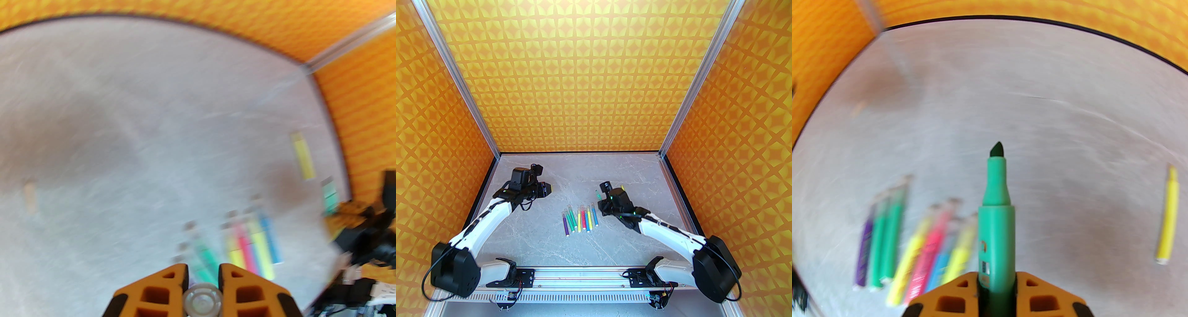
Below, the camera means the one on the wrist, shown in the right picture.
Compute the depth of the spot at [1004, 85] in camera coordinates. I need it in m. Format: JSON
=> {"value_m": 0.297}
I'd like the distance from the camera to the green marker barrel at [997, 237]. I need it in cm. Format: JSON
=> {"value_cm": 7.3}
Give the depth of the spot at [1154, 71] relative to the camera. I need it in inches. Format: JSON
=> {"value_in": 10.8}
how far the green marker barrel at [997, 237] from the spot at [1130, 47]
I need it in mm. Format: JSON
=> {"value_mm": 467}
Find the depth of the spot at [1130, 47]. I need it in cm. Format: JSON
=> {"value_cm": 31.5}
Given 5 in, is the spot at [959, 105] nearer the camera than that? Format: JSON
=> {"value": false}
